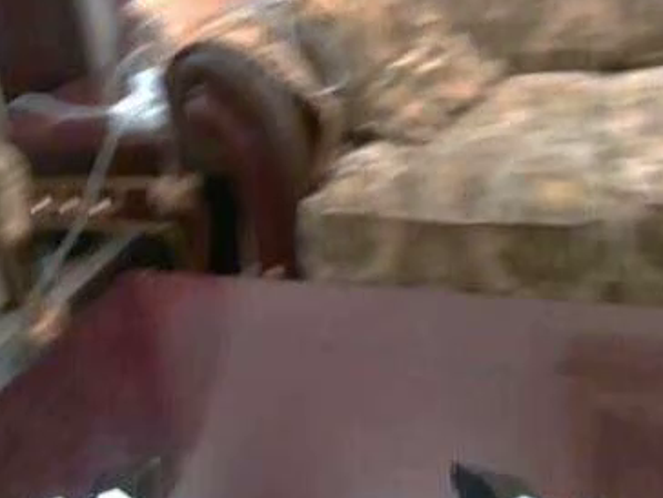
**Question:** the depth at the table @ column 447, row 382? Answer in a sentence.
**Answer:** Seen from the camera, the table @ column 447, row 382 lies at a depth of 56.1 cm.

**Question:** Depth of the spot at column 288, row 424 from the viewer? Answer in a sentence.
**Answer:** From the viewpoint of this photo, the spot at column 288, row 424 is 54.0 cm away.

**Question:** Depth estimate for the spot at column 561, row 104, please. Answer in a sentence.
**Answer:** By my estimate, the spot at column 561, row 104 is 127.8 cm from the camera.

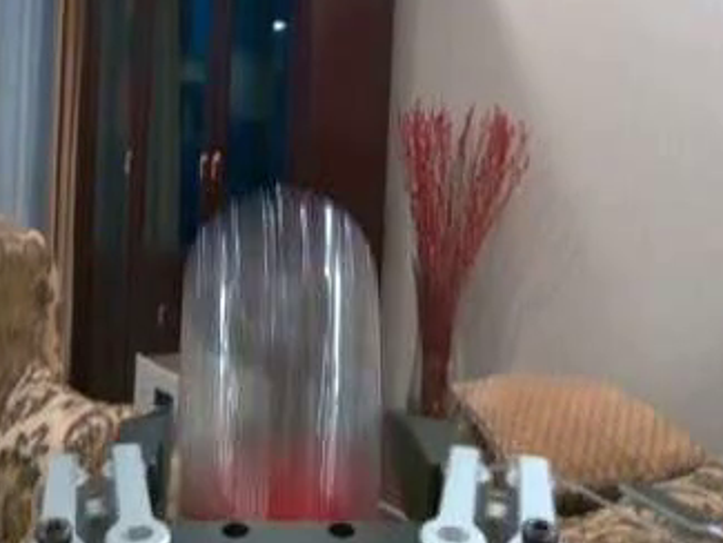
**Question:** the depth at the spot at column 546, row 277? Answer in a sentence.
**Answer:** Seen from the camera, the spot at column 546, row 277 lies at a depth of 221.8 cm.

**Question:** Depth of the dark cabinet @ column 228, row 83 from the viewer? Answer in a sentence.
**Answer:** From the viewpoint of this photo, the dark cabinet @ column 228, row 83 is 252.6 cm away.

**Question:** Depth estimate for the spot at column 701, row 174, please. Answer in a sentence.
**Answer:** By my estimate, the spot at column 701, row 174 is 195.5 cm from the camera.

